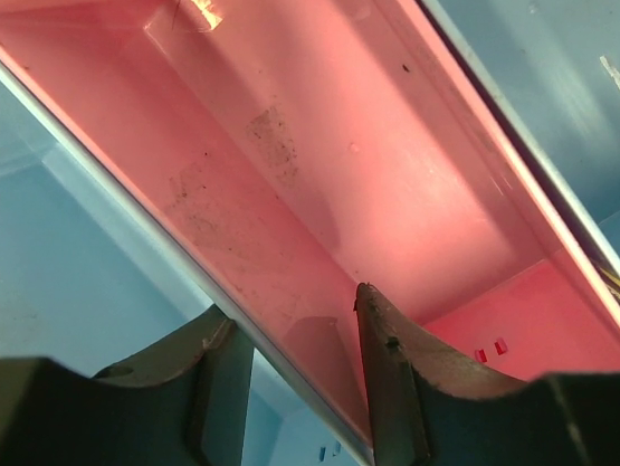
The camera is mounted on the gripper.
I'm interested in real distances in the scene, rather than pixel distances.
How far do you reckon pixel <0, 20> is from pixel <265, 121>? About 0.085 meters, straight-line.
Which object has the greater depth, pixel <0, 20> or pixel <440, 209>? Probably pixel <440, 209>.
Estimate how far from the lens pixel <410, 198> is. Its depth is about 0.168 meters.
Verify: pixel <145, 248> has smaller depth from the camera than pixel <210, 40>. No.
